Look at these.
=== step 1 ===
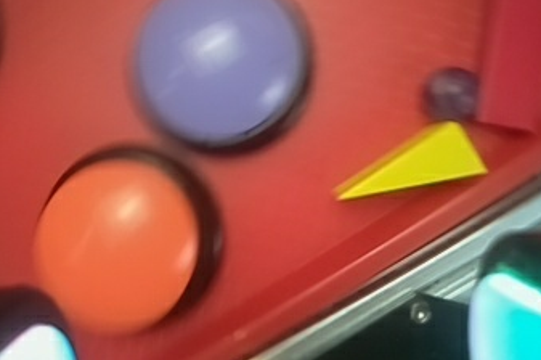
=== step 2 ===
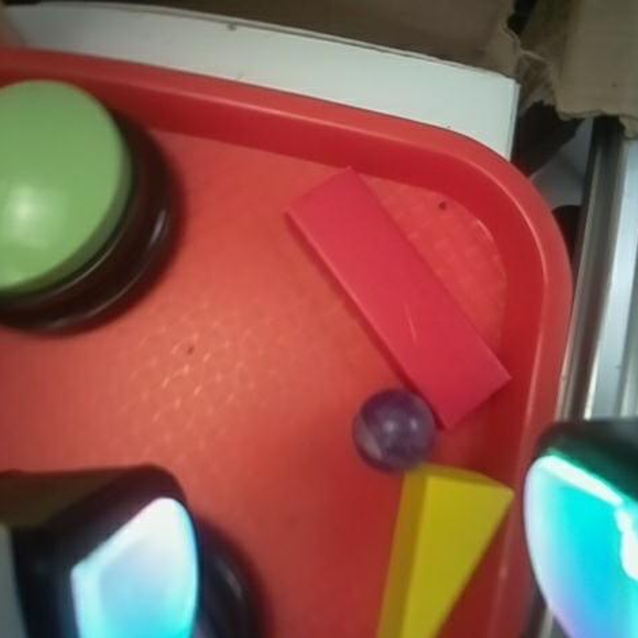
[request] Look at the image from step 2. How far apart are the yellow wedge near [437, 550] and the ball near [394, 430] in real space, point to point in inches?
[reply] 1.4 inches
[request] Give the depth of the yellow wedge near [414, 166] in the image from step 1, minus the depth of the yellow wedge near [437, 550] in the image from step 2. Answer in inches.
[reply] 4.2 inches
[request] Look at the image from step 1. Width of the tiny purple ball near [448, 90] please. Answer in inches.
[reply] 1.0 inches
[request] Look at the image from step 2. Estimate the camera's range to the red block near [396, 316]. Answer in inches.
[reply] 5.9 inches
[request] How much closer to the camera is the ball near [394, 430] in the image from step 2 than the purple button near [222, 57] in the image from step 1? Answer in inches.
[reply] 3.8 inches
